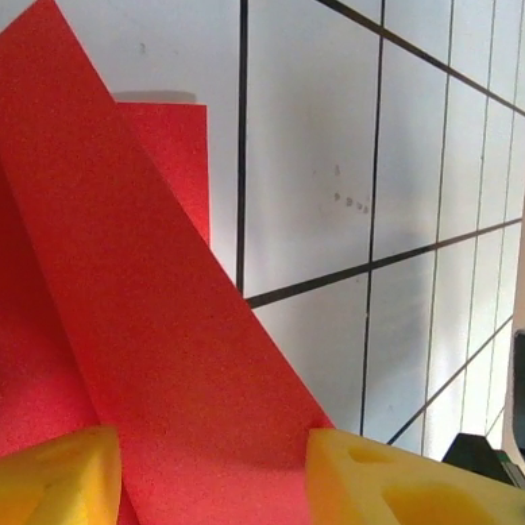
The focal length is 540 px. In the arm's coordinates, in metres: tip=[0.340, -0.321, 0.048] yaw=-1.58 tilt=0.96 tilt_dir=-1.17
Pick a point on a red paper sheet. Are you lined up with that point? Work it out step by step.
Red paper sheet: pixel (212, 415)
Where the gripper would land, going straight down: (210, 453)
Gap right in the picture ~ 0.000 m
Gap up in the picture ~ 0.007 m
Picture right, in the arm's axes = (cos(yaw), sin(yaw)) = (cos(-1.58), sin(-1.58)) = (-0.009, -1.000)
Picture up, in the arm's axes = (-sin(yaw), cos(yaw)) = (1.000, -0.009)
Move = gap right * picture right + gap up * picture up = 0.000 * (-0.009, -1.000) + 0.007 * (1.000, -0.009) = (0.007, 0.000) m
Goal = tip + move = (0.340, -0.321) + (0.007, 0.000) = (0.347, -0.321) m
Distance to move = sqrt(0.007**2 + 0.000**2) = 0.007 m
Lined up (within 0.02 m)? 0.007 < 0.02, so yes
